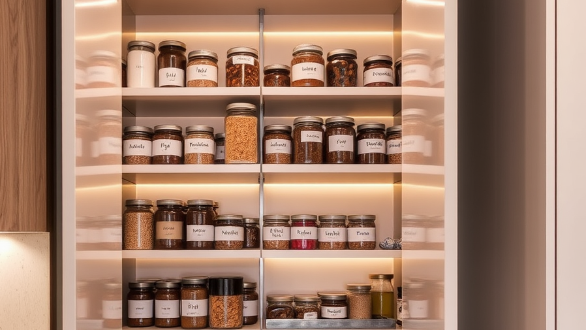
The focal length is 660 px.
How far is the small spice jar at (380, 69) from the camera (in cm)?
189.2
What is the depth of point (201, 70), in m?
1.896
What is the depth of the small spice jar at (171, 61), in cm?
191.4
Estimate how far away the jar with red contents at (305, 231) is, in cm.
194.2
